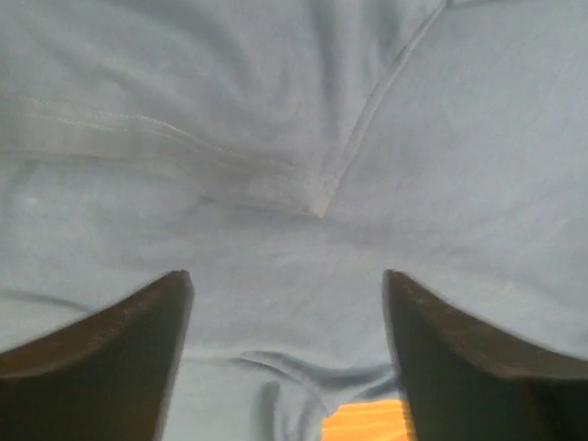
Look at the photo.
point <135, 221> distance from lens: 0.201m
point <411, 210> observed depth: 0.227m
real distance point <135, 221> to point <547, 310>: 0.261m
